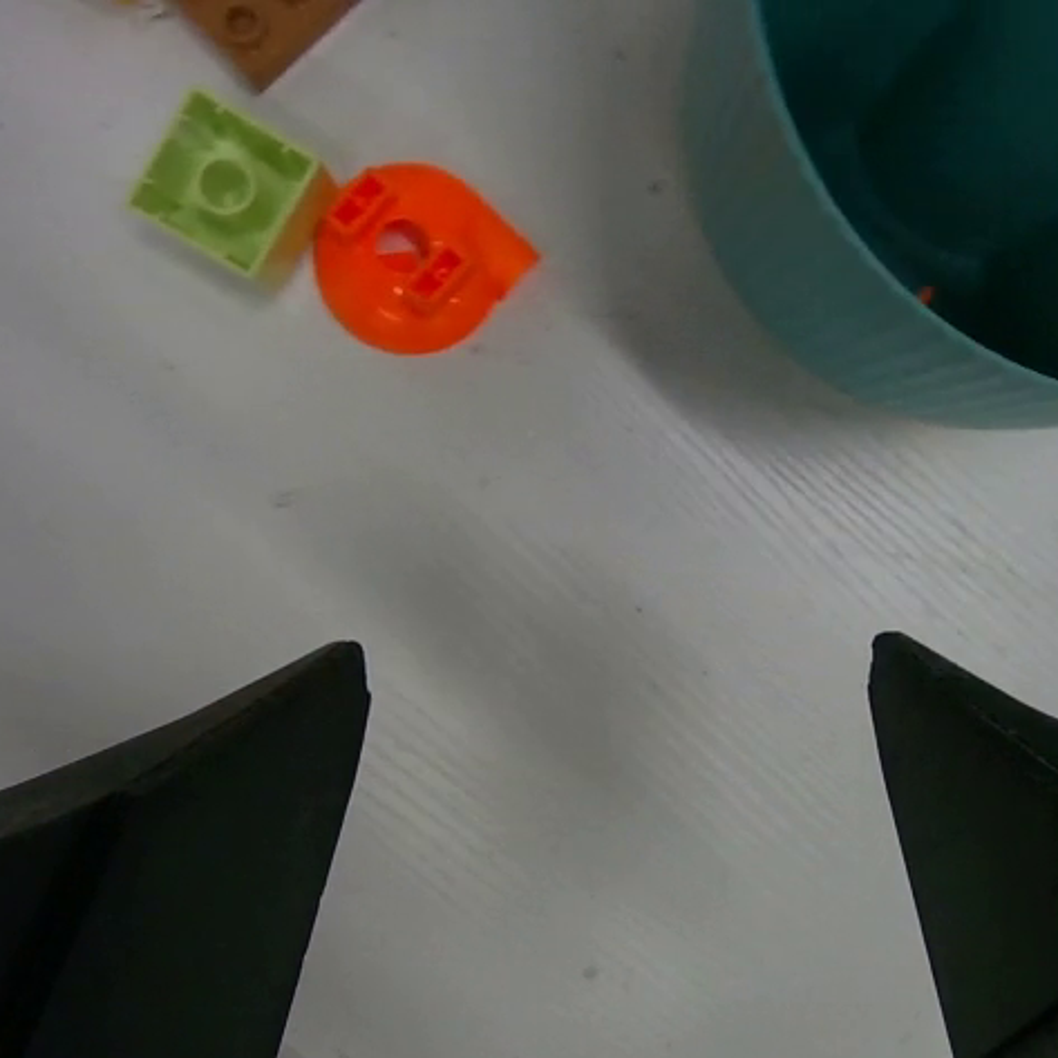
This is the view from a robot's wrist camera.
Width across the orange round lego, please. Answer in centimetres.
4.4
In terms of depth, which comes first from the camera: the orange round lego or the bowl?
bowl
